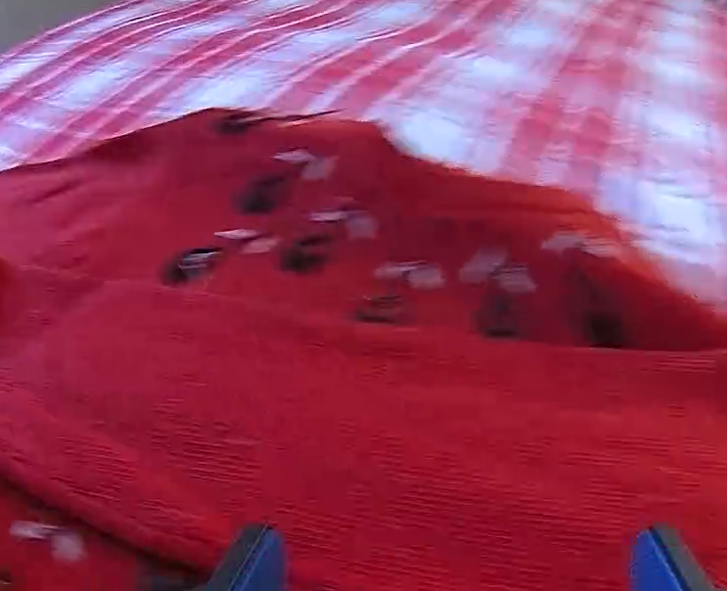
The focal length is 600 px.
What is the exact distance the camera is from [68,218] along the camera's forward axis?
0.312 meters

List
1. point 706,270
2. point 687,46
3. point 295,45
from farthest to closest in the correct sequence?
1. point 687,46
2. point 295,45
3. point 706,270

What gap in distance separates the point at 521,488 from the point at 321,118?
0.226 metres

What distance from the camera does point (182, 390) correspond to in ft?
0.672

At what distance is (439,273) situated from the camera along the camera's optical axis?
10.19 inches

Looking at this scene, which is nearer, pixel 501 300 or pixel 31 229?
pixel 501 300

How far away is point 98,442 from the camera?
0.190m

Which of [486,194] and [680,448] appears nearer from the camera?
[680,448]

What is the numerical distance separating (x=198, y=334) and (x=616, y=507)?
16.2 cm

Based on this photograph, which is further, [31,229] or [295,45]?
[295,45]

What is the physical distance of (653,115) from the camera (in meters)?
0.435

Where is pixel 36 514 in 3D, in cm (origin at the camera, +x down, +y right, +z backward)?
(7.0, -11.6, -17.6)

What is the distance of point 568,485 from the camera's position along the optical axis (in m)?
0.164

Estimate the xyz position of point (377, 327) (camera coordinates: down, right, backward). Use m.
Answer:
(0.012, 0.005, -0.232)

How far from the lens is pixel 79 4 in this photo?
144.9 cm

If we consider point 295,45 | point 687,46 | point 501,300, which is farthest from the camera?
point 687,46

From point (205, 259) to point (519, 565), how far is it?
196mm

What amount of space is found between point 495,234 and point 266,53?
35.6 centimetres

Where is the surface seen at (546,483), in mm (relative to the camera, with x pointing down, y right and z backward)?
(56, 54, -166)

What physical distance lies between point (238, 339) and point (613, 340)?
0.146 metres

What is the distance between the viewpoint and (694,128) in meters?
0.424

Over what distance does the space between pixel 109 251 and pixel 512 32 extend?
0.499m

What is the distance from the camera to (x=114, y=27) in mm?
647
